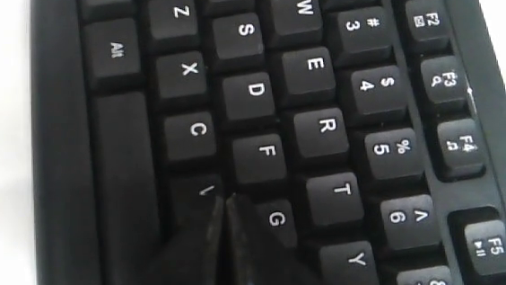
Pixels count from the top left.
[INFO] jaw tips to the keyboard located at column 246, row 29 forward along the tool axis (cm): 3.6
